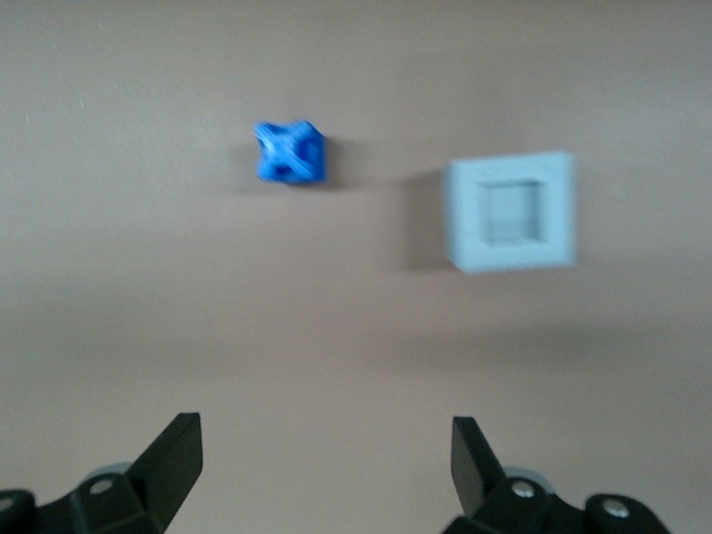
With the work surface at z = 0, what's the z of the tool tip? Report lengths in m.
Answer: 0.280
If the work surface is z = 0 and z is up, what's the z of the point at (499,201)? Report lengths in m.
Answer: 0.042
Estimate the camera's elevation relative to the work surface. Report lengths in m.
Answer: 0.424
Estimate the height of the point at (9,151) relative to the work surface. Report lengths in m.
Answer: 0.000
